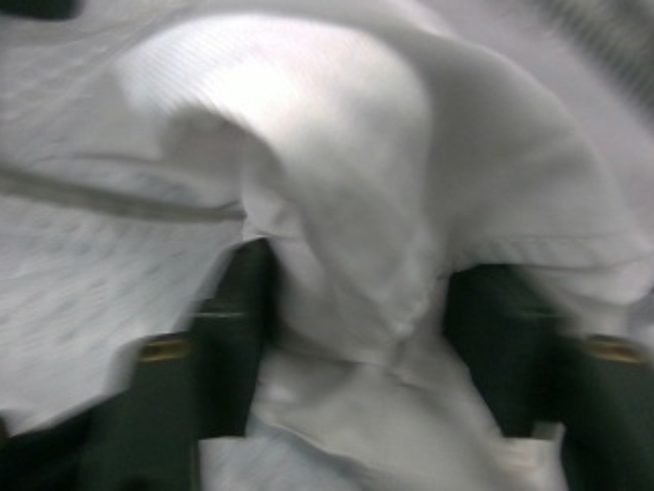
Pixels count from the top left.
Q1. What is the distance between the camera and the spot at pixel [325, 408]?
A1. About 0.102 metres.

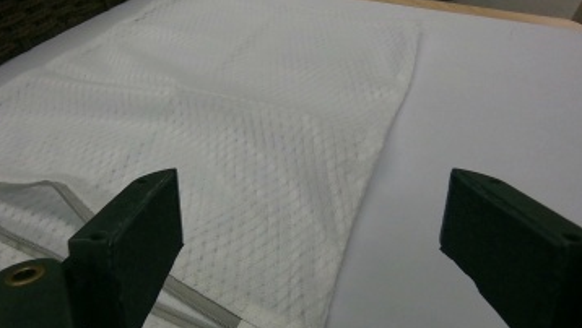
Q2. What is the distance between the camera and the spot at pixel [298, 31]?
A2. About 0.335 metres.

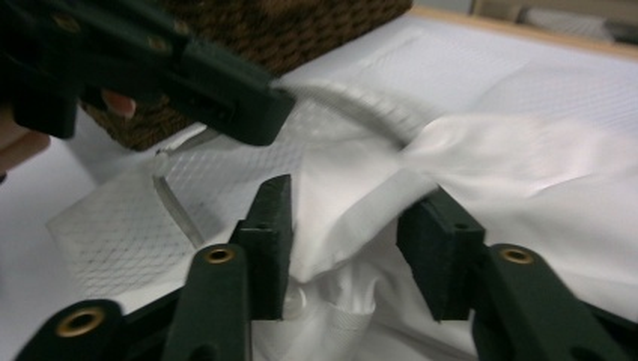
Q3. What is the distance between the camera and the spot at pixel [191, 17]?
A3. About 0.236 metres.

